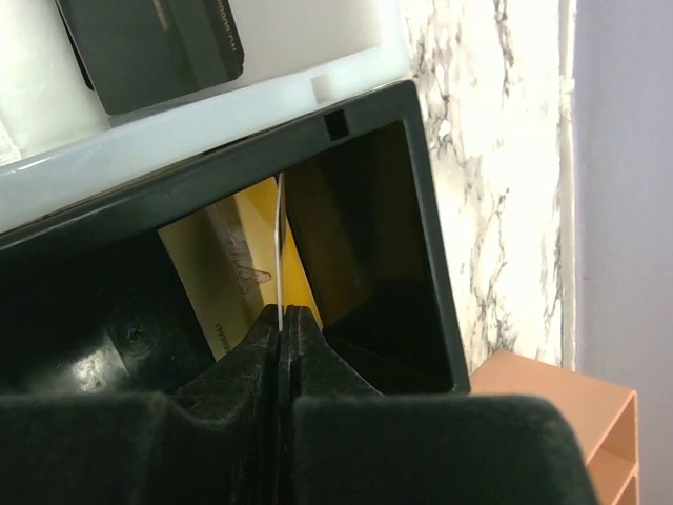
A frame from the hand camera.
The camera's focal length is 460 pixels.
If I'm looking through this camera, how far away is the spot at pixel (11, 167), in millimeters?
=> 75 mm or so.
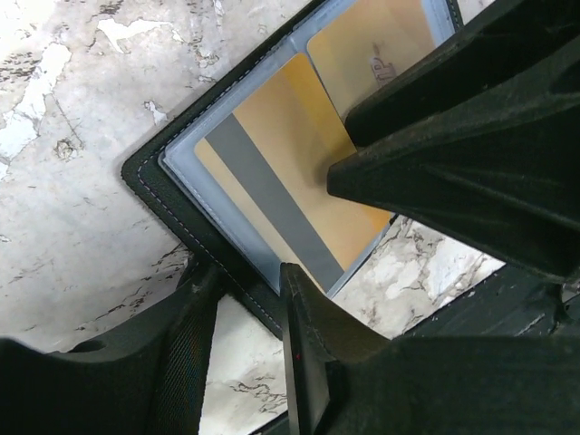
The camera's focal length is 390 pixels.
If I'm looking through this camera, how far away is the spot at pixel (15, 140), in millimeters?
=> 107 mm or so.
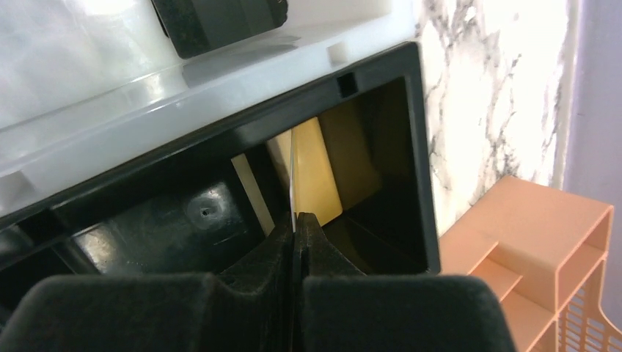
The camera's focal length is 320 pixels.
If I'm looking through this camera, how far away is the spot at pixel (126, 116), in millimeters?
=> 74 mm or so.
